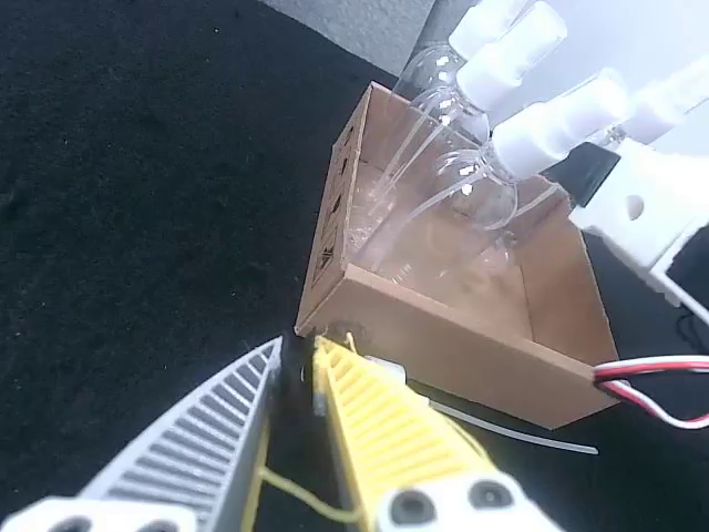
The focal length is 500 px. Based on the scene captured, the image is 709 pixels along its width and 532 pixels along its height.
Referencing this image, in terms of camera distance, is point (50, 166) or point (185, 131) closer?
point (50, 166)

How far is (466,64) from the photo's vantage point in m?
0.228

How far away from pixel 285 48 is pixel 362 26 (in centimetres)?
19.3

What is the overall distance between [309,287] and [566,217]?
200 millimetres

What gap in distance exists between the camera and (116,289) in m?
0.205

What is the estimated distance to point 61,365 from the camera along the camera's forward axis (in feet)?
0.591

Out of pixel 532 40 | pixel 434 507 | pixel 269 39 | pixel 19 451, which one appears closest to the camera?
pixel 434 507

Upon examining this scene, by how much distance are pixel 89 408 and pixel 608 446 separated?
27.4 centimetres

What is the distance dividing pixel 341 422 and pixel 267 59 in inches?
11.90

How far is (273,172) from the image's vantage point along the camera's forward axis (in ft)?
0.939

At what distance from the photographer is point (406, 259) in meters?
0.288

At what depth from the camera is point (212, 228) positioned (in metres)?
0.244

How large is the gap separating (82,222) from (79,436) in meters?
0.090

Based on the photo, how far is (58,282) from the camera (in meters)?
0.196

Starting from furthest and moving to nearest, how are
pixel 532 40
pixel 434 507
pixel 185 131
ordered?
pixel 185 131 → pixel 532 40 → pixel 434 507

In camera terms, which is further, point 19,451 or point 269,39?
point 269,39

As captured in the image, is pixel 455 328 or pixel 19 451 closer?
pixel 19 451

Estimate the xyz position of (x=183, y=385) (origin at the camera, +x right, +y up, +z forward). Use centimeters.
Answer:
(-6.2, -4.9, 19.6)

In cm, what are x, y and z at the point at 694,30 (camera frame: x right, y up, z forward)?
(33.3, 21.7, 47.3)

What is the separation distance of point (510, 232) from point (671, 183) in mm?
187

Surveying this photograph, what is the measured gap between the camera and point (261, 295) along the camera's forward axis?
237 mm

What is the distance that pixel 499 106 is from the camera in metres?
0.228

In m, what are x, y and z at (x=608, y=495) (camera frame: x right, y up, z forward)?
(0.143, -0.127, 0.270)
